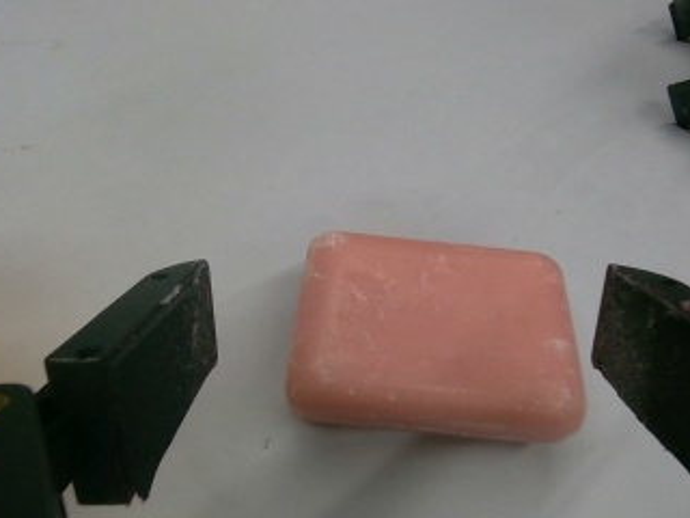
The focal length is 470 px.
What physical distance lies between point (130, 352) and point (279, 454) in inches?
3.03

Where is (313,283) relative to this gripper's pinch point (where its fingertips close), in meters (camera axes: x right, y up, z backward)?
(-0.022, 0.001, -0.019)

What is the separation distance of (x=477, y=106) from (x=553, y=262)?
0.108m

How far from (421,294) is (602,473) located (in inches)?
2.93

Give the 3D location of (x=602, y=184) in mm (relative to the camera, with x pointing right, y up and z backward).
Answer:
(109, 32, -195)

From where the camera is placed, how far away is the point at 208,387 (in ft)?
0.460

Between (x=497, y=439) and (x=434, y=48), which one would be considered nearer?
(x=497, y=439)

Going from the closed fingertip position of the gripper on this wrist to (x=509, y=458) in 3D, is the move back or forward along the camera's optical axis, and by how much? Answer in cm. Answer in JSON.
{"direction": "forward", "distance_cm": 2.0}

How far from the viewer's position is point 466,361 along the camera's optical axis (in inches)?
4.69

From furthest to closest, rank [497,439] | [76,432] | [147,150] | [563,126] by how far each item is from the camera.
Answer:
1. [563,126]
2. [147,150]
3. [497,439]
4. [76,432]

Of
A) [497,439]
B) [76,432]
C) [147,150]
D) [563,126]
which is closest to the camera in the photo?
[76,432]

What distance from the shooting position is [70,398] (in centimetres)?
6.4

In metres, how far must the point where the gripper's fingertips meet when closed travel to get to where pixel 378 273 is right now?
0.020

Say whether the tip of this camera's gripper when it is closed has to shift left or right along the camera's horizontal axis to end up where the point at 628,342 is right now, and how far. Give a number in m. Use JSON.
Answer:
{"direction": "right", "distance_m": 0.038}

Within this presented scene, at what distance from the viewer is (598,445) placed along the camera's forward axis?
0.136 meters

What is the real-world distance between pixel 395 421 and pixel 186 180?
12.3 centimetres

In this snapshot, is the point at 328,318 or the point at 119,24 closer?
the point at 328,318

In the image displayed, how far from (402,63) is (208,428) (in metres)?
0.189

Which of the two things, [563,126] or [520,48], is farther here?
[520,48]

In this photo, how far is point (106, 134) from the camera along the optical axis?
0.195 m

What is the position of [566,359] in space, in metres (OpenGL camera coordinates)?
(0.058, -0.026, -0.120)

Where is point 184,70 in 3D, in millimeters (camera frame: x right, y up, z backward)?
(-75, 88, -220)

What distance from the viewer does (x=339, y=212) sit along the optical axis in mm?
179

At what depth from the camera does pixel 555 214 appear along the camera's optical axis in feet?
0.606

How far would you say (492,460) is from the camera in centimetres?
13.3

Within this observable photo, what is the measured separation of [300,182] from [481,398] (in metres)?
0.109

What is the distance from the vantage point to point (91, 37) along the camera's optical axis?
0.756 ft
